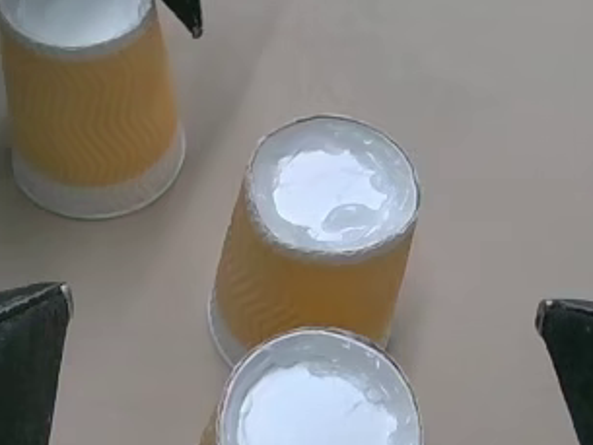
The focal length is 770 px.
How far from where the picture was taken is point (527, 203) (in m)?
0.346

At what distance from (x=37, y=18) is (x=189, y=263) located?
0.356 ft

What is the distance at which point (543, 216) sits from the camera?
1.125 ft

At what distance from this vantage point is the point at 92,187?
29.9 centimetres

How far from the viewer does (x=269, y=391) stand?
0.645 feet

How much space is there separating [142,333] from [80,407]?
36 millimetres

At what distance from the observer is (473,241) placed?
331 millimetres

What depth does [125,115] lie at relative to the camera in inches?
11.07

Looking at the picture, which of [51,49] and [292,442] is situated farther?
[51,49]

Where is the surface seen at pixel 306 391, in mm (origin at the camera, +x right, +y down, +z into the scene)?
(2, 44, 198)

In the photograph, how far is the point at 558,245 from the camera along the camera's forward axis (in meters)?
0.335

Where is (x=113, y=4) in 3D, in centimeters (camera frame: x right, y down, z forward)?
(-6.3, -7.5, 26.4)

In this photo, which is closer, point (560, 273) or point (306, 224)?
point (306, 224)

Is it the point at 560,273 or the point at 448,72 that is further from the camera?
the point at 448,72

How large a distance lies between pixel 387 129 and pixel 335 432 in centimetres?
19.6

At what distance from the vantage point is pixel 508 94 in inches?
15.09

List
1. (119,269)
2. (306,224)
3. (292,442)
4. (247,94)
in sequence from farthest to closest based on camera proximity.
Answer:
(247,94), (119,269), (306,224), (292,442)

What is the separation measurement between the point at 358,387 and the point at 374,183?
6.7 cm

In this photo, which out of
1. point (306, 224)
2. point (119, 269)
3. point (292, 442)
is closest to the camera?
point (292, 442)

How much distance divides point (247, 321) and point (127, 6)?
0.115 m

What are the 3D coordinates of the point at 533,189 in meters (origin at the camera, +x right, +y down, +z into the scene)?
(0.106, -0.015, 0.351)

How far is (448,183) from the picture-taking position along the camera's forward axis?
347 millimetres

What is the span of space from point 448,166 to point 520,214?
1.51 inches
